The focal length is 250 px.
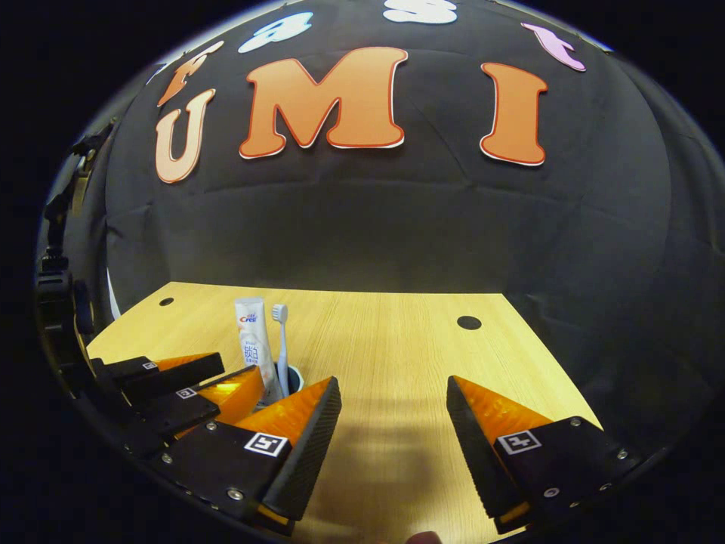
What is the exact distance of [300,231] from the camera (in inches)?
20.81

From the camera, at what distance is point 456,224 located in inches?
18.77

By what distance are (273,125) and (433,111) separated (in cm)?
32.2

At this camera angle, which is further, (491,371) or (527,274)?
(527,274)

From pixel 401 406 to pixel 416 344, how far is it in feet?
0.469

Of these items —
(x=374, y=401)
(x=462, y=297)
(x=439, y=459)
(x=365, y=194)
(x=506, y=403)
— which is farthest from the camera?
(x=462, y=297)

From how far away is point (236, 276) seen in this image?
618 millimetres

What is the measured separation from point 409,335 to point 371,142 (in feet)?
1.367

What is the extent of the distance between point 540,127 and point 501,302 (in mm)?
473

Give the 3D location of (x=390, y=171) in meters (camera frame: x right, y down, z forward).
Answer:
(0.051, -0.225, 0.436)

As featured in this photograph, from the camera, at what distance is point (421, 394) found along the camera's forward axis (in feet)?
0.895

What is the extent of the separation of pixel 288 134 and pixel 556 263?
27.73 inches

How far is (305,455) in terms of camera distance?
0.068 meters

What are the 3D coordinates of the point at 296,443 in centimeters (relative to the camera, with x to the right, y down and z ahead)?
(-3.0, 7.8, 7.2)

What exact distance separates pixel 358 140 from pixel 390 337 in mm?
421

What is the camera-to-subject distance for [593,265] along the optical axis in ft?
1.376

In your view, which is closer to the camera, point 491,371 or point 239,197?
point 491,371

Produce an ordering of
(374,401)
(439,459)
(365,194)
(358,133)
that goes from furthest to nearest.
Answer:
(365,194)
(358,133)
(374,401)
(439,459)

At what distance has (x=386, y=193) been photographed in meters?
0.463

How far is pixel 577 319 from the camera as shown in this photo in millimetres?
446

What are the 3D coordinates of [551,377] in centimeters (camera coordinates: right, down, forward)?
(27.9, 18.0, 24.7)

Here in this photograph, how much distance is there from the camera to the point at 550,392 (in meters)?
0.221

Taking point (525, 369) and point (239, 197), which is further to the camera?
point (239, 197)
